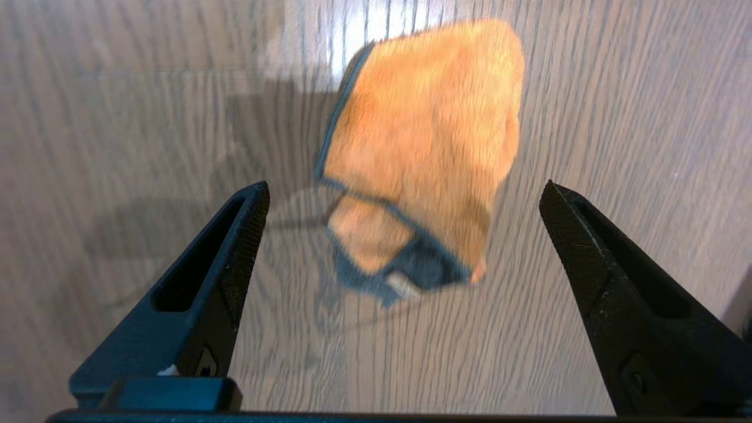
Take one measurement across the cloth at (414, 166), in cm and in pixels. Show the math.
Real size ≈ 18.2 cm
Edge pixels: (379, 298), (453, 23)
Size in the image = sqrt((453 - 379)^2 + (298 - 23)^2) = 285 px
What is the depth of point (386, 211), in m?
0.214
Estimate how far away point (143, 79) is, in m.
0.196
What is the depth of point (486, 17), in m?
0.206
